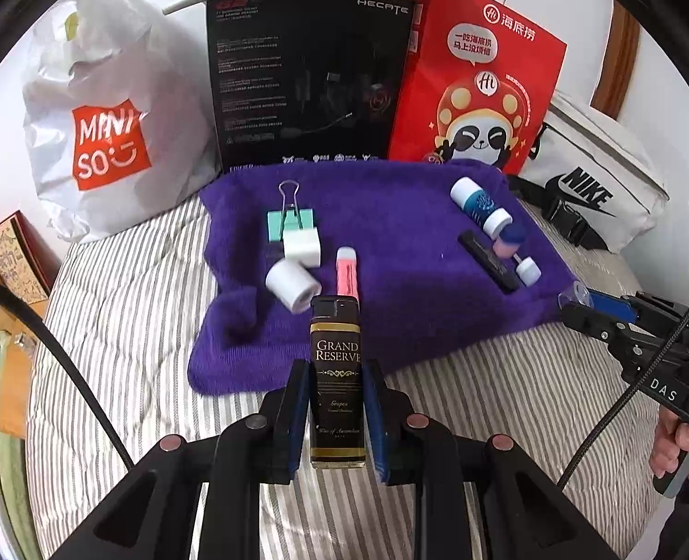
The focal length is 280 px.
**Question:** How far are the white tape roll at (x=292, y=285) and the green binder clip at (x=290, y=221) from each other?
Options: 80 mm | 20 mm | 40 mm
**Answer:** 80 mm

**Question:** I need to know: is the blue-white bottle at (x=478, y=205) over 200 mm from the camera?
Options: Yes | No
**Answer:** Yes

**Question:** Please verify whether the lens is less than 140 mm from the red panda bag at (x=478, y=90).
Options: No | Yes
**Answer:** No

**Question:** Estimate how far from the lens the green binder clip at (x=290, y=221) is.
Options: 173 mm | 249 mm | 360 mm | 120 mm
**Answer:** 249 mm

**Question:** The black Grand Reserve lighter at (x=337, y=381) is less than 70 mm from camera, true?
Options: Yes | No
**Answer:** No

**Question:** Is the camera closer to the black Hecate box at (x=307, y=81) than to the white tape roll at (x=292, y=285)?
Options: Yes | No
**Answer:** No

